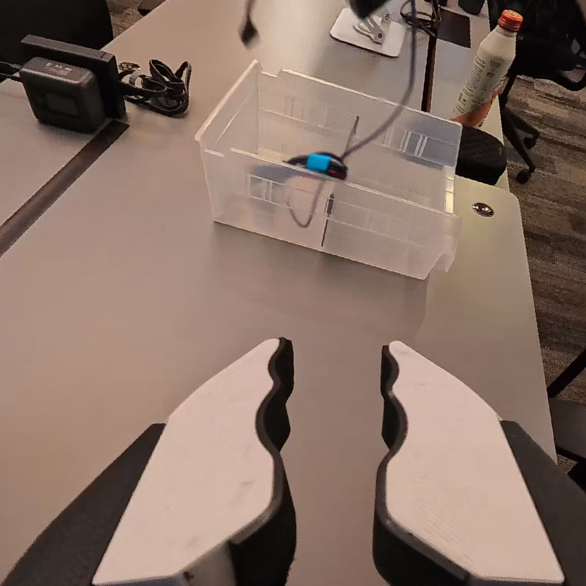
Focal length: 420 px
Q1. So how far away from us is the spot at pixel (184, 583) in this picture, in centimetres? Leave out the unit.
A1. 5.8

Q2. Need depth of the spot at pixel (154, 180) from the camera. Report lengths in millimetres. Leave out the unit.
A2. 583

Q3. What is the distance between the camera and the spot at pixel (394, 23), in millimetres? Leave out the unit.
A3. 1230

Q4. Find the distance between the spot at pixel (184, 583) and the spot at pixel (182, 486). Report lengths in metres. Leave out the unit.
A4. 0.019

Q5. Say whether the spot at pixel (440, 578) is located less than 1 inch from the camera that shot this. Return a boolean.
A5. False

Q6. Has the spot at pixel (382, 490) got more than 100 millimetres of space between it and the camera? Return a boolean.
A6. False

